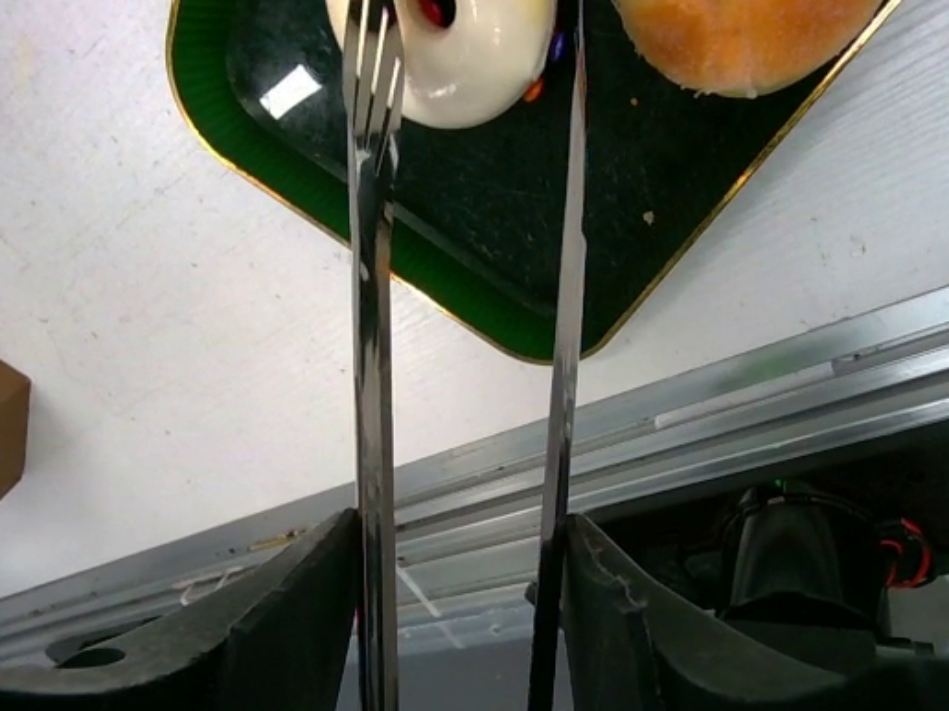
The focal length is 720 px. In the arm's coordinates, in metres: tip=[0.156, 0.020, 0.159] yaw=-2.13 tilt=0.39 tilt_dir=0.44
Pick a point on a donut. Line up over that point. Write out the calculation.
Donut: pixel (453, 52)
Going straight down, the gripper lands at: (611, 250)
Error right in the image ~ -0.046 m
Error up in the image ~ 0.067 m
Image right, in the arm's axes = (cos(yaw), sin(yaw)) = (cos(-2.13), sin(-2.13)) = (-0.531, -0.848)
Image up, in the arm's axes = (-sin(yaw), cos(yaw)) = (0.848, -0.531)
Move = error right * image right + error up * image up = -0.046 * (-0.531, -0.848) + 0.067 * (0.848, -0.531) = (0.081, 0.003) m
Goal = tip + move = (0.156, 0.020) + (0.081, 0.003) = (0.237, 0.023) m
Length of the move = sqrt(0.081**2 + 0.003**2) = 0.081 m
Lined up before moving (within 0.02 m)? 0.081 >= 0.02, so no
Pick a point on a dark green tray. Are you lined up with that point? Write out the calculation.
Dark green tray: pixel (637, 199)
Going straight down, the gripper lands at: (611, 250)
Error right in the image ~ 0.008 m
Error up in the image ~ 0.020 m
Image right, in the arm's axes = (cos(yaw), sin(yaw)) = (cos(-2.13), sin(-2.13)) = (-0.531, -0.848)
Image up, in the arm's axes = (-sin(yaw), cos(yaw)) = (0.848, -0.531)
Move = error right * image right + error up * image up = 0.008 * (-0.531, -0.848) + 0.020 * (0.848, -0.531) = (0.013, -0.017) m
Goal = tip + move = (0.156, 0.020) + (0.013, -0.017) = (0.169, 0.003) m
Length of the move = sqrt(0.013**2 + (-0.017)**2) = 0.021 m
Lined up (within 0.02 m)? 0.021 >= 0.02, so no
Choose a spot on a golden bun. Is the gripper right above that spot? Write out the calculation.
Golden bun: pixel (738, 33)
Going straight down, the gripper lands at: (611, 250)
Error right in the image ~ 0.032 m
Error up in the image ~ 0.078 m
Image right, in the arm's axes = (cos(yaw), sin(yaw)) = (cos(-2.13), sin(-2.13)) = (-0.531, -0.848)
Image up, in the arm's axes = (-sin(yaw), cos(yaw)) = (0.848, -0.531)
Move = error right * image right + error up * image up = 0.032 * (-0.531, -0.848) + 0.078 * (0.848, -0.531) = (0.049, -0.069) m
Goal = tip + move = (0.156, 0.020) + (0.049, -0.069) = (0.205, -0.049) m
Length of the move = sqrt(0.049**2 + (-0.069)**2) = 0.085 m
Lined up (within 0.02 m)? 0.085 >= 0.02, so no
